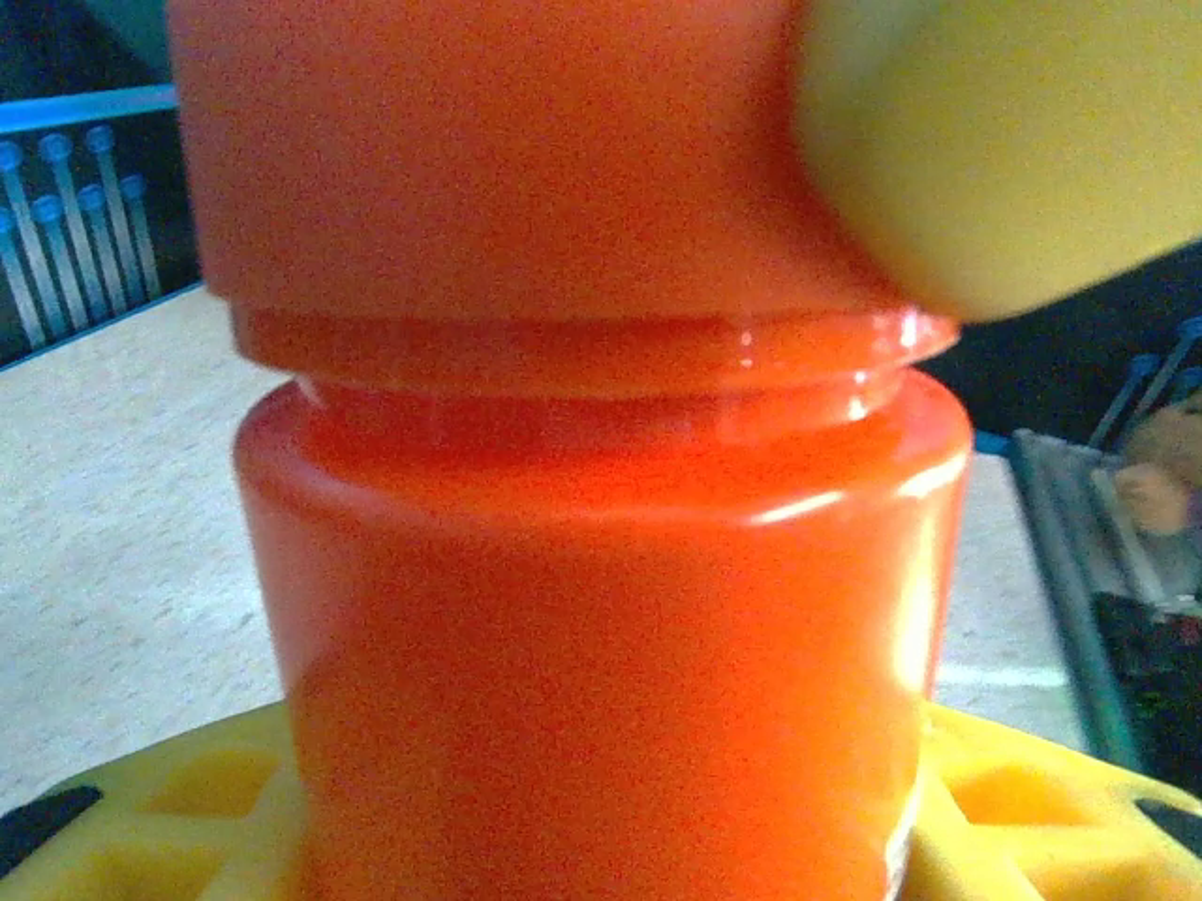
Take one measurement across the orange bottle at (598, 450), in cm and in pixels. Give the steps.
Physical span ~ 5.1 cm
Endpoints: (237, 450), (968, 450)
Span in the image = 968 - 237 = 731 px
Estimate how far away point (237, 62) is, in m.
0.040
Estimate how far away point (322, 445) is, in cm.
4.9
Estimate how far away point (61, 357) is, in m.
0.521
